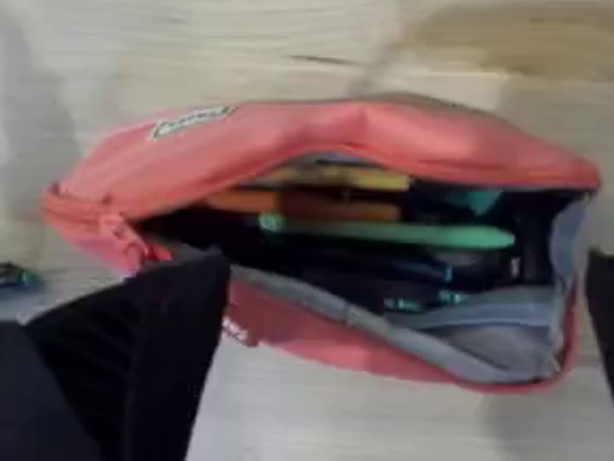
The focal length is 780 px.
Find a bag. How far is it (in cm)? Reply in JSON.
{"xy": [438, 301], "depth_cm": 34.4}
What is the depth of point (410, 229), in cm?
33.9
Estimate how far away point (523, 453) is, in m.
0.387
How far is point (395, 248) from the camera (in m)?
0.346
